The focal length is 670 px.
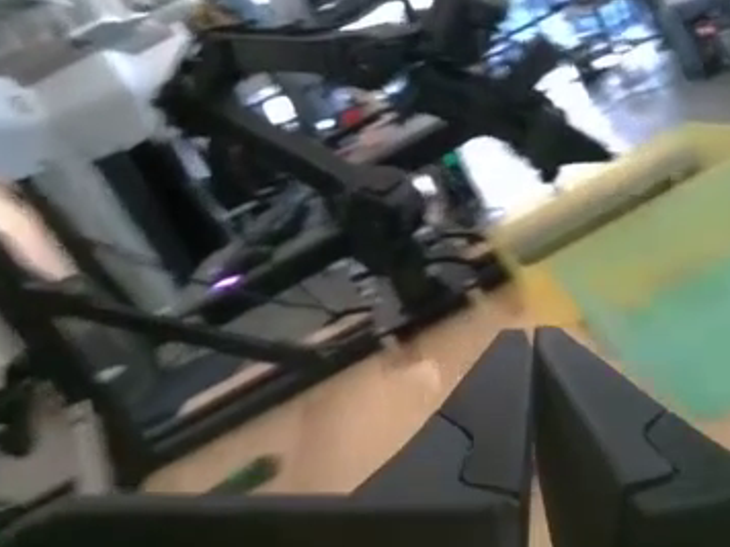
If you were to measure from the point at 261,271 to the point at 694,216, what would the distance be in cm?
84.3

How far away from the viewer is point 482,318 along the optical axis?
0.670m

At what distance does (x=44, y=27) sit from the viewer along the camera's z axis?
4.269 meters

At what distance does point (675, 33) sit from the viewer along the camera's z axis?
4.224 m

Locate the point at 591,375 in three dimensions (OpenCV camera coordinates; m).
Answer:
(0.029, 0.013, 0.082)

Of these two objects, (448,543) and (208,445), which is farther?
(208,445)

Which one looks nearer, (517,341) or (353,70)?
(517,341)

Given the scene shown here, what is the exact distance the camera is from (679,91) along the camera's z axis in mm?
4499

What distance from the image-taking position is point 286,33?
678 mm

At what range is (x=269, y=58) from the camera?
2.277 feet

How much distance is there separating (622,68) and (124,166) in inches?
144.70

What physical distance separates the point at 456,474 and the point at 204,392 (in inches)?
35.78

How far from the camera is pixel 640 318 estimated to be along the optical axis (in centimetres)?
50.2

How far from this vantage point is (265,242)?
133.1 cm

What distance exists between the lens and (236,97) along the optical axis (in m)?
0.775

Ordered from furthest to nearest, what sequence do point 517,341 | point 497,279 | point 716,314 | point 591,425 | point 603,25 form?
1. point 603,25
2. point 497,279
3. point 716,314
4. point 517,341
5. point 591,425

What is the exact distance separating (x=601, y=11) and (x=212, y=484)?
460.8cm

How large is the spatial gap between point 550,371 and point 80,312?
715 mm

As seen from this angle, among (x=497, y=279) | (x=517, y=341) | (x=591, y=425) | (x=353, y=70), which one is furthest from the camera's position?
(x=497, y=279)

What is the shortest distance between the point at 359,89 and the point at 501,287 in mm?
259

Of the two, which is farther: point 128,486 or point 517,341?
point 128,486

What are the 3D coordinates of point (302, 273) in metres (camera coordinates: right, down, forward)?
(-0.106, -0.001, 1.225)

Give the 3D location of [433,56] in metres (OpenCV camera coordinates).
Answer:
(0.064, -0.198, 0.593)
